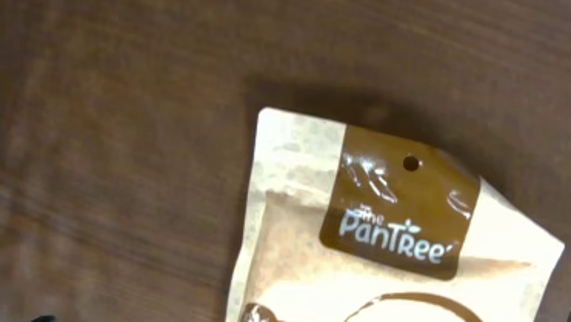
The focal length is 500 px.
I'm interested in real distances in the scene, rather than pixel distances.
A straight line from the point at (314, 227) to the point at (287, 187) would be 26 millimeters long.
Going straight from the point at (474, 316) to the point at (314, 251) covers 84 millimeters.
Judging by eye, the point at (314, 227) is 255 millimeters from the camera.
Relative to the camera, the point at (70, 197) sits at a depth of 285 millimeters.
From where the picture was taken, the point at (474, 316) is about 237 millimeters away.
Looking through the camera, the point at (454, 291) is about 237 millimeters away.
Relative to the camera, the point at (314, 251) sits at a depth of 253 millimeters.
